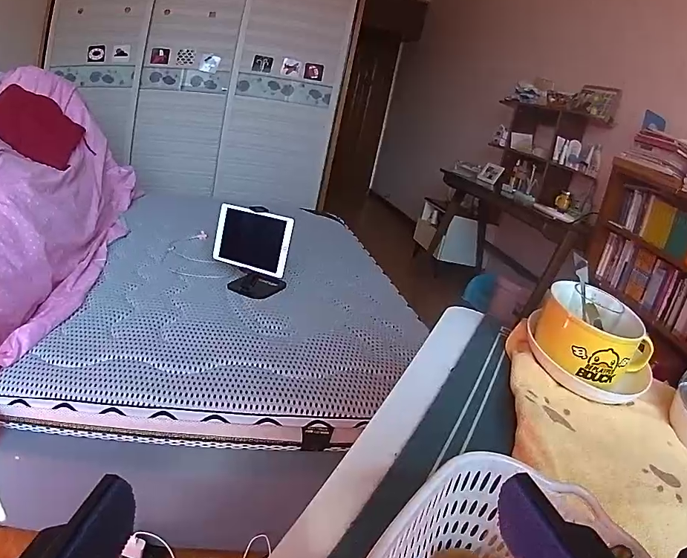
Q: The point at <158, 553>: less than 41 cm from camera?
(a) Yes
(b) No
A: b
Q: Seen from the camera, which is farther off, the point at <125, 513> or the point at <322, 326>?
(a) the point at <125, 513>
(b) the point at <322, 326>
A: b
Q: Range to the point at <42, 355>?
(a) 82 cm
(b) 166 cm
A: a
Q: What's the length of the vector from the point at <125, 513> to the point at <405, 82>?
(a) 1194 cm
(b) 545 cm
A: b
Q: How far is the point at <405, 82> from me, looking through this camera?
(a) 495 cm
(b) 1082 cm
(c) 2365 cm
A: a
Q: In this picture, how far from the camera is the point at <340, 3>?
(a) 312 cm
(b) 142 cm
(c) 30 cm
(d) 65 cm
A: a
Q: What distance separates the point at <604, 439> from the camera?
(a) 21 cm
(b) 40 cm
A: b
